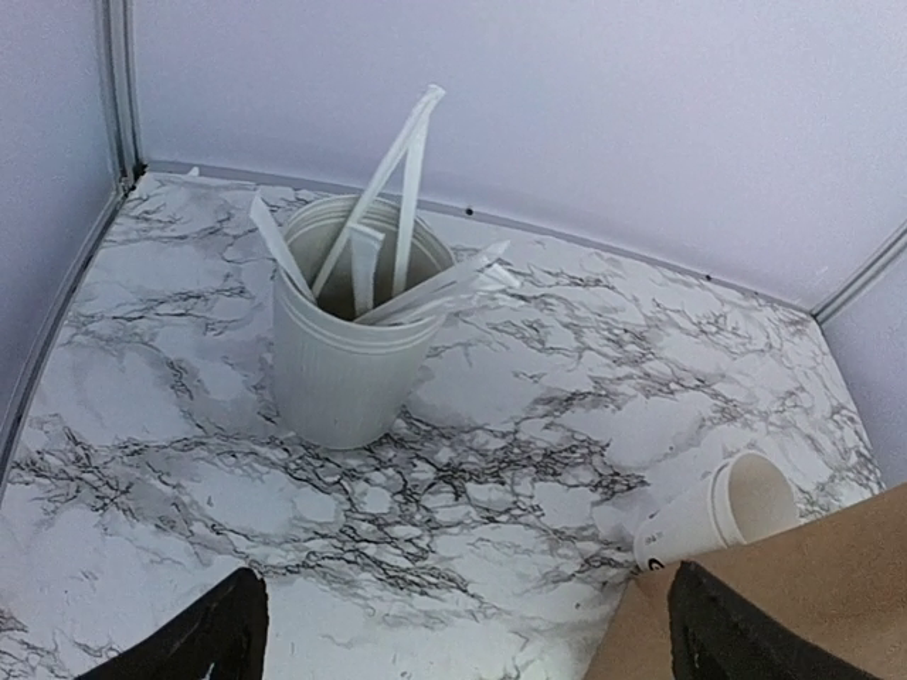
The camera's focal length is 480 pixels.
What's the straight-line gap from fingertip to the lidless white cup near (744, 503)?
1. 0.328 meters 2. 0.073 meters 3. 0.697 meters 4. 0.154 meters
1
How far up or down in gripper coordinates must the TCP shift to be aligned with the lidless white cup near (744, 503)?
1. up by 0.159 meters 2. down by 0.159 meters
2
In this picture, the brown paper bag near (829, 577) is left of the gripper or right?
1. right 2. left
1
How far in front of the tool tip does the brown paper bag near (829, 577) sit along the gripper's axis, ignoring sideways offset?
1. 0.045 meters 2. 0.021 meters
1
